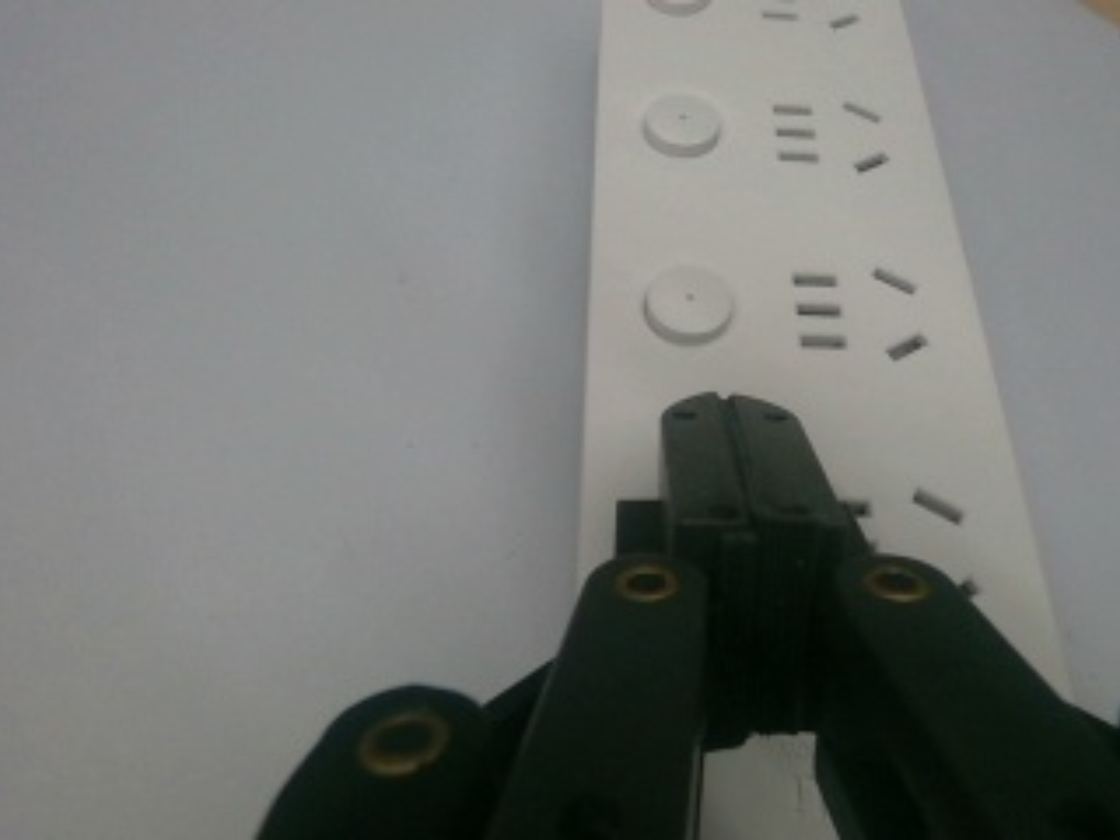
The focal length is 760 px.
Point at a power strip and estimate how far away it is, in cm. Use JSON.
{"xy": [782, 285], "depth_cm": 13.0}
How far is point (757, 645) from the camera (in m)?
0.075
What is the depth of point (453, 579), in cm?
13.4
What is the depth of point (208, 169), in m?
0.177
